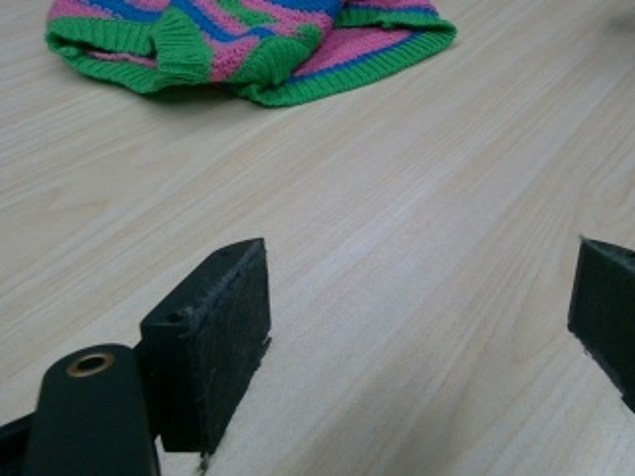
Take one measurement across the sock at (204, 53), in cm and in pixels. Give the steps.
Actual size ≈ 21.7 cm
Edges: (54, 53), (437, 53)
Size in pixels = 437 - 54 = 383 px
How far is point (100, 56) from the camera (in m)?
0.24
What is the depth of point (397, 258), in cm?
17.3
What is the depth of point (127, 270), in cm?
16.3
